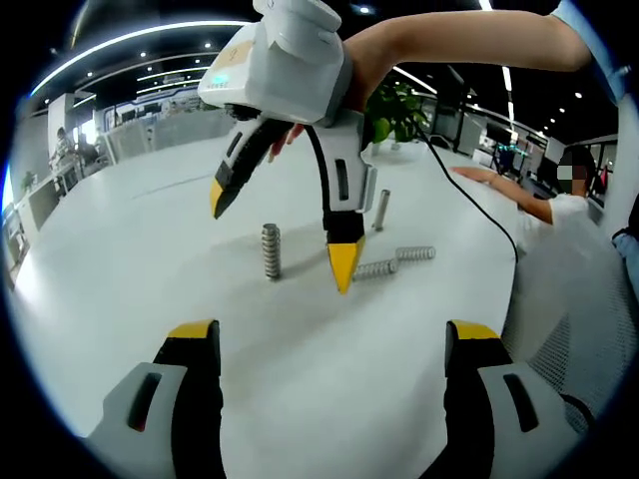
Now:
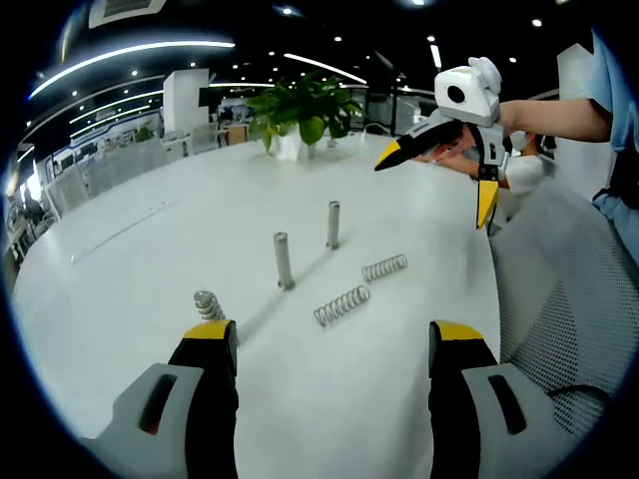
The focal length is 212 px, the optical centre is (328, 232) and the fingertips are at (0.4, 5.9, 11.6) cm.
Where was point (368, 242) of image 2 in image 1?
[408, 233]
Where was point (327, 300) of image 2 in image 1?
[363, 265]
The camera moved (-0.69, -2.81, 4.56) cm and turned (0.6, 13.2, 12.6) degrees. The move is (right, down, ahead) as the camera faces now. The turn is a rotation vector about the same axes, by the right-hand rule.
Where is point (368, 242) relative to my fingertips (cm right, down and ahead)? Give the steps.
Same point in image 1: (408, 233)
Lens distortion: too large to triangulate
Depth by eye ≈ 27.4 cm
Right of the camera ≈ 5.4 cm
Down from the camera ≈ 1.3 cm
Offset = (right, down, depth) - fingertips = (5.4, 1.3, 27.4) - (0.4, 5.9, 11.6) = (5.0, -4.6, 15.8) cm
Between the fingers? no
